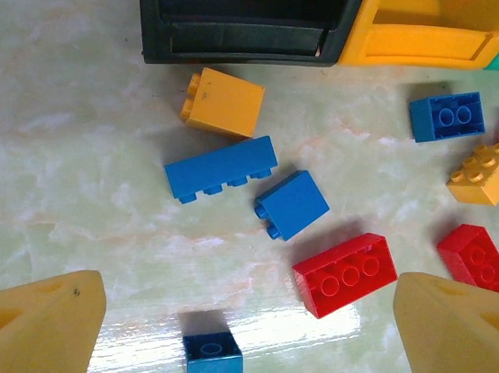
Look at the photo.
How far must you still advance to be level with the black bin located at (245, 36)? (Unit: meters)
Roughly 0.14 m.
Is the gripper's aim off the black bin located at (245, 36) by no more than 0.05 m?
yes
